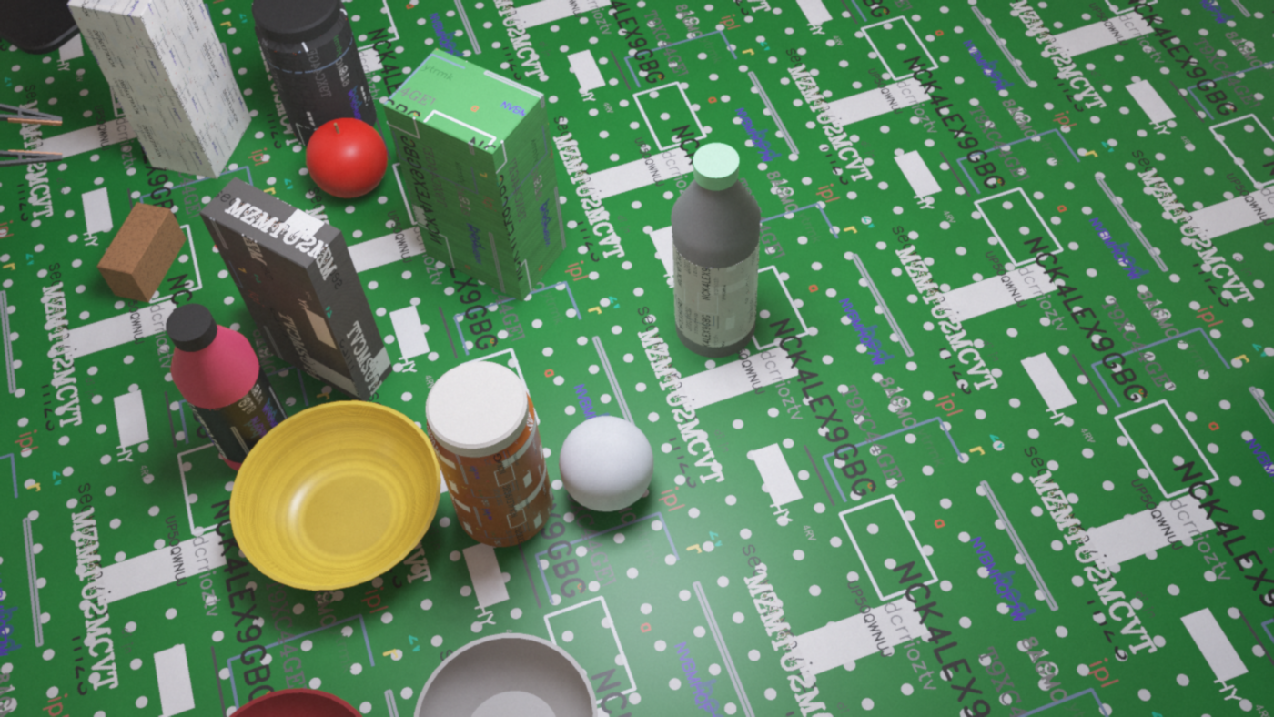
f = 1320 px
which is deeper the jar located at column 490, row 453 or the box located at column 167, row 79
The box.
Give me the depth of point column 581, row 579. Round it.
92 cm.
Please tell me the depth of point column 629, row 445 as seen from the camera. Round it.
90 cm.
